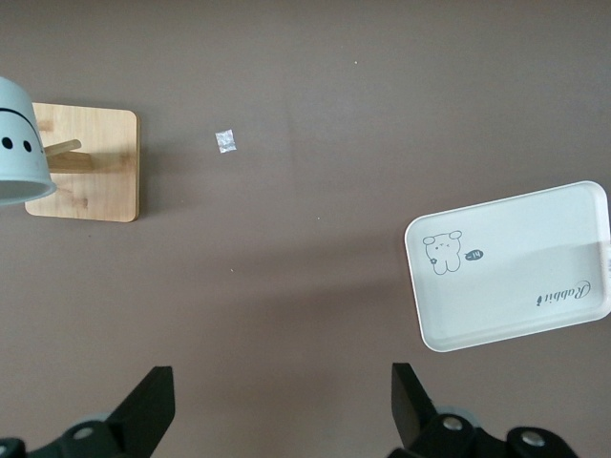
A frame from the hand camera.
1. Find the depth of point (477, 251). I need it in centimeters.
55.9 cm
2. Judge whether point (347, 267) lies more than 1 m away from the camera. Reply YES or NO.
NO
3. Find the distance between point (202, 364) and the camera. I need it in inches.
23.0 in
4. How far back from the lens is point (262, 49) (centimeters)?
52.1 cm
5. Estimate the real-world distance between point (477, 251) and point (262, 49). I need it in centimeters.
43.5 cm
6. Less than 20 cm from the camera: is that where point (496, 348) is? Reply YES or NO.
NO
